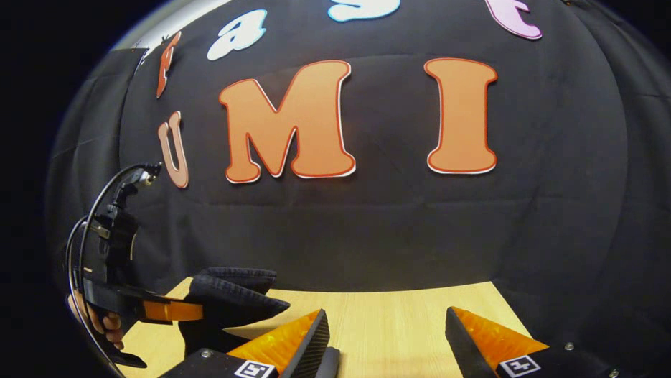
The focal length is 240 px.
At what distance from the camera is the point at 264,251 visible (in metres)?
0.638

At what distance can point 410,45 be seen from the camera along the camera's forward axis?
15.42 inches

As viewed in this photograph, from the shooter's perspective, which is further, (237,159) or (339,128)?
(237,159)

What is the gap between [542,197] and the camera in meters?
0.420

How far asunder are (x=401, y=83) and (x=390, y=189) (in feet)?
0.886

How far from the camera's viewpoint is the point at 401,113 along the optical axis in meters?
0.446

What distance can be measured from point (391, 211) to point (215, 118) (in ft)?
1.796

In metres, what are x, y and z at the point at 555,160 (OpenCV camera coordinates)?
(0.550, -0.110, 0.379)

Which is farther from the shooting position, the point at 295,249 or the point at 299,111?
the point at 295,249

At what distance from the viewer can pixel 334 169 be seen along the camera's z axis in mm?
514

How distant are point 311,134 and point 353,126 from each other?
0.308ft

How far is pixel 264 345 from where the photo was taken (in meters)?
0.090

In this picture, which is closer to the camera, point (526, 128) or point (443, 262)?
point (526, 128)

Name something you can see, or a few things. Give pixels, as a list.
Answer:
- jeans (228, 294)

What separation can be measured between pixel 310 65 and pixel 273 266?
2.058 feet

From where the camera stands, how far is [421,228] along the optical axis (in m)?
0.521

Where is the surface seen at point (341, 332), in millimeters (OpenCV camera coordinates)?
(-3, 390, 455)

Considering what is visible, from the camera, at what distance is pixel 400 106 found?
0.442 m
